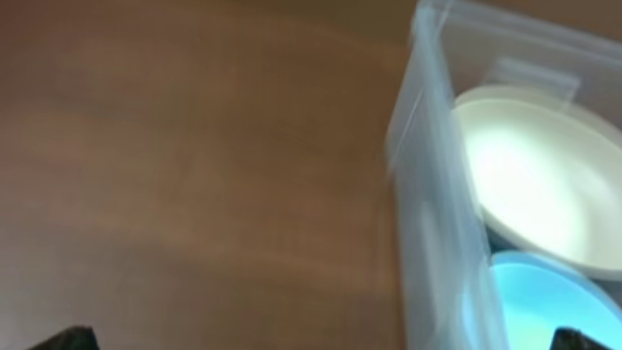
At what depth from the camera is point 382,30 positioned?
2.005 ft

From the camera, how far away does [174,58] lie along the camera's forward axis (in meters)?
0.499

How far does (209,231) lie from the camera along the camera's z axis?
351mm

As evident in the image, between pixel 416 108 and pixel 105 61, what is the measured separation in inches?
12.18

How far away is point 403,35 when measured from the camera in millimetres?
612

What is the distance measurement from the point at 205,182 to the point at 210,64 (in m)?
0.174

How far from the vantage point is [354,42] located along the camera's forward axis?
60.9cm

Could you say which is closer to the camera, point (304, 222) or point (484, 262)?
point (484, 262)

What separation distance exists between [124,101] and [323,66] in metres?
0.226

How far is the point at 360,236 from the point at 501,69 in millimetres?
214

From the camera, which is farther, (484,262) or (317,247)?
(317,247)

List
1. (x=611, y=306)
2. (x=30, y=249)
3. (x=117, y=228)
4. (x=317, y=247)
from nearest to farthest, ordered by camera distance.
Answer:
(x=611, y=306), (x=30, y=249), (x=117, y=228), (x=317, y=247)

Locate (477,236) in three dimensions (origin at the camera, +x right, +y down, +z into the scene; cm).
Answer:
(7.8, 2.9, 21.5)

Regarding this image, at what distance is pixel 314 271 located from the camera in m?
0.346

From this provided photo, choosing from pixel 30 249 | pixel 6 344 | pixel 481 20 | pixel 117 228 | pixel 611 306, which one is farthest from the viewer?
pixel 481 20

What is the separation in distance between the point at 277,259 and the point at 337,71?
282 mm

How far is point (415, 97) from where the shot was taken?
0.380 metres

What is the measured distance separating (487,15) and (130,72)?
34.1cm

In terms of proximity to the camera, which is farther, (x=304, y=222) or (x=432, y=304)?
(x=304, y=222)

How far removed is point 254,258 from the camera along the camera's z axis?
343 millimetres

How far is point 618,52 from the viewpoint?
430 millimetres

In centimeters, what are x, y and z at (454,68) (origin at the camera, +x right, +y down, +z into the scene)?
(13.5, -10.1, 44.0)

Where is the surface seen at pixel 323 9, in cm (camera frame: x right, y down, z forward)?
(1.6, -21.0, 59.8)
